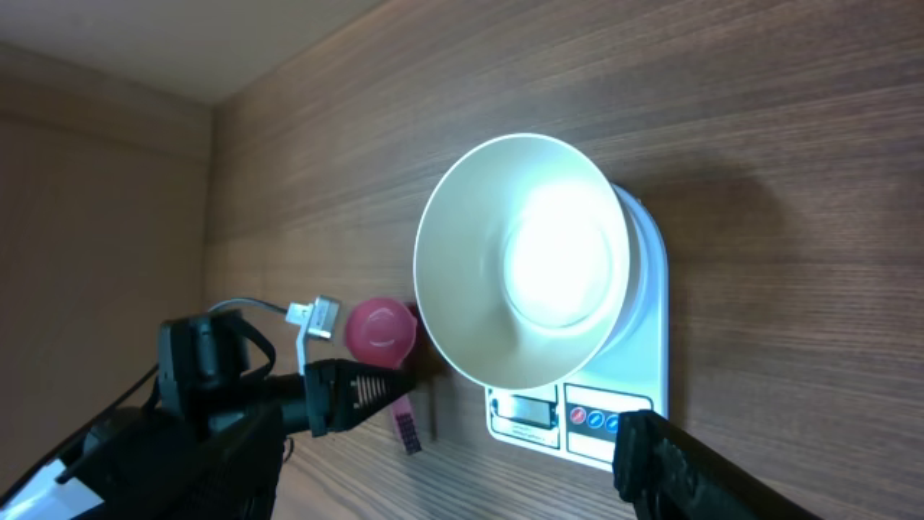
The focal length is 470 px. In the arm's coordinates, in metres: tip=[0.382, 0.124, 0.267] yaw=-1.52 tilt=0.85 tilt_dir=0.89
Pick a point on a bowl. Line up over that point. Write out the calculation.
Bowl: pixel (477, 275)
Going straight down, the gripper lands at: (730, 345)
Gap right in the image ≈ -0.172 m
Gap up in the image ≈ 0.051 m
Image right, in the arm's axes = (cos(yaw), sin(yaw)) = (cos(-1.52), sin(-1.52)) = (0.051, -0.999)
Image up, in the arm's axes = (-sin(yaw), cos(yaw)) = (0.999, 0.051)
Move = gap right × image right + gap up × image up = -0.172 × (0.051, -0.999) + 0.051 × (0.999, 0.051) = (0.042, 0.174) m
Target = tip + move = (0.382, 0.124) + (0.042, 0.174) = (0.424, 0.298) m
Length of the move = √(0.042² + 0.174²) = 0.179 m
Lined up before the move (within 0.02 m)? 0.179 ≥ 0.02, so no
